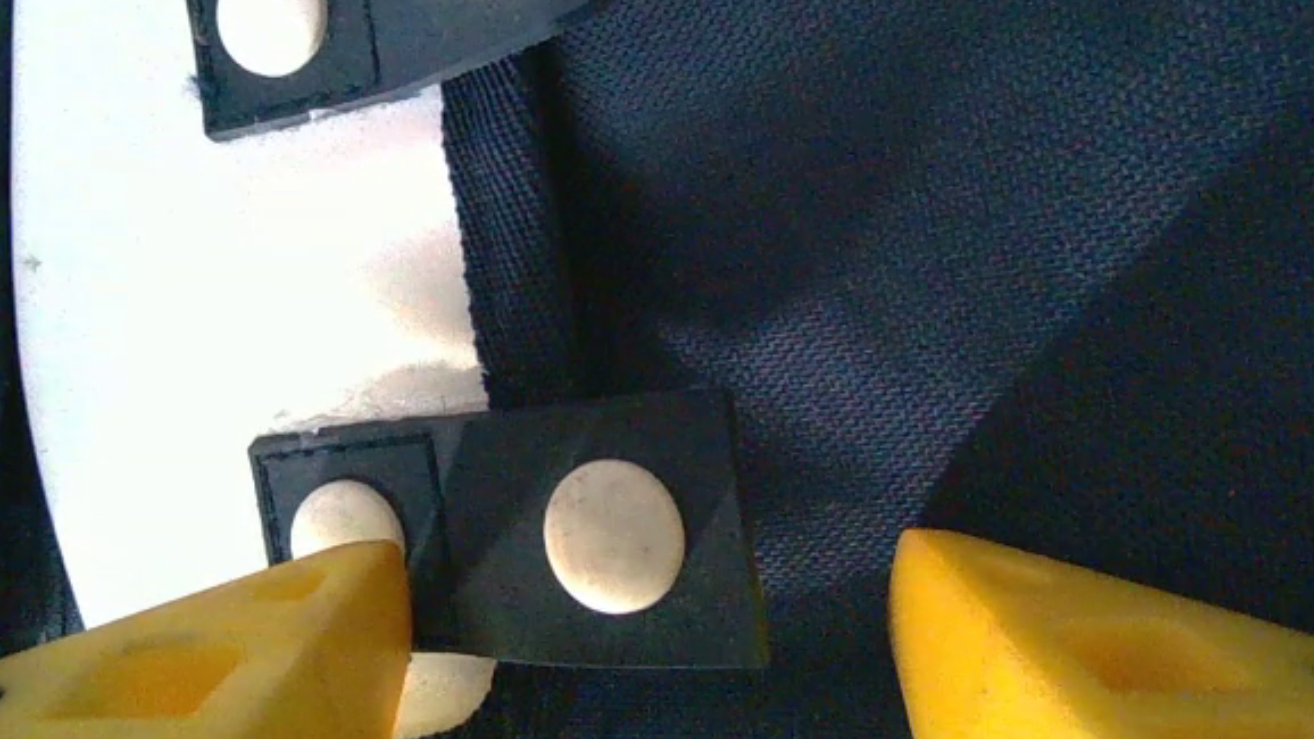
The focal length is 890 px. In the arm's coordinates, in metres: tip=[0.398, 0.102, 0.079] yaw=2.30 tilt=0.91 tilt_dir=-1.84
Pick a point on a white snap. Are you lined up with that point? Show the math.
White snap: at (614, 535)
Going straight down, the gripper lands at: (654, 583)
Gap right in the image ≈ 0.005 m (measured in the arm's xy plane; from this camera angle, the point appears left of the landing spot)
Gap up in the image ≈ 0.005 m
Image right, in the arm's axes = (cos(yaw), sin(yaw)) = (cos(2.30), sin(2.30)) = (-0.666, 0.746)
Image up, in the arm's axes = (-sin(yaw), cos(yaw)) = (-0.746, -0.666)
Move = gap right * image right + gap up * image up = 0.005 * (-0.666, 0.746) + 0.005 * (-0.746, -0.666) = (-0.007, 0.000) m
Goal = tip + move = (0.398, 0.102) + (-0.007, 0.000) = (0.391, 0.102) m
Length of the move = sqrt((-0.007)^2 + 0.000^2) = 0.007 m
Lined up (within 0.02 m)? 0.007 < 0.02, so yes
